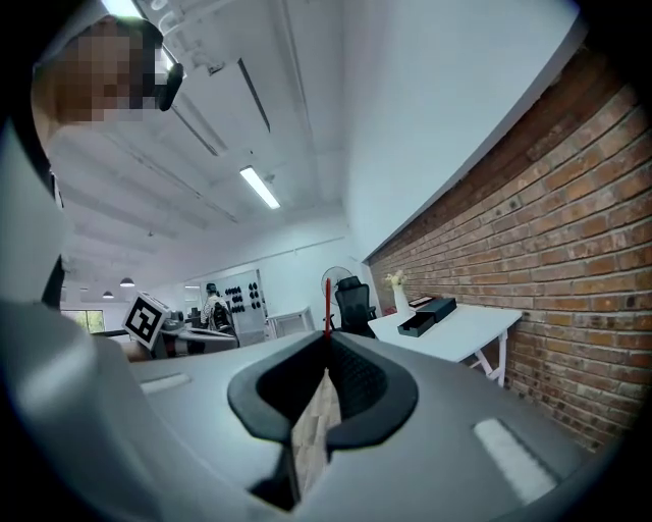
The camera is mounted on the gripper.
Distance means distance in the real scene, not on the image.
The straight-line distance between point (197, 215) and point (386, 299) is 5.01 m.
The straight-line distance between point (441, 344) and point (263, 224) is 4.23 m.
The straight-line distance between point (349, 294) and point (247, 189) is 2.97 m.
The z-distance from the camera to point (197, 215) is 3.30 m.
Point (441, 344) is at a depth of 0.52 m.
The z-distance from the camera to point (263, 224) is 3.87 m.
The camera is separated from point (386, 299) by 2.65 m.
